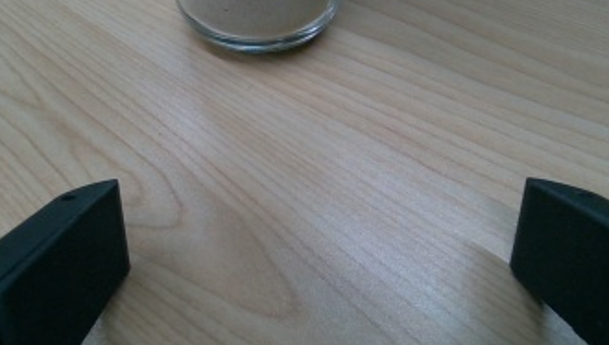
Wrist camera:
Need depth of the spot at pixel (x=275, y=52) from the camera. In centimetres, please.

Approx. 17 centimetres

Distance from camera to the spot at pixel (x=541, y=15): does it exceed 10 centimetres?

Yes

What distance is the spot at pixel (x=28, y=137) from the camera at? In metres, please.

Approx. 0.13 metres

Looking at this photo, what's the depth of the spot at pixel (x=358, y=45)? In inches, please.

Approx. 7 inches

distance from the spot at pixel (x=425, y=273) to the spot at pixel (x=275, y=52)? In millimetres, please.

Approx. 105 millimetres

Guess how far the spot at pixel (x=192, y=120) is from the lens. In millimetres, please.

Approx. 145 millimetres

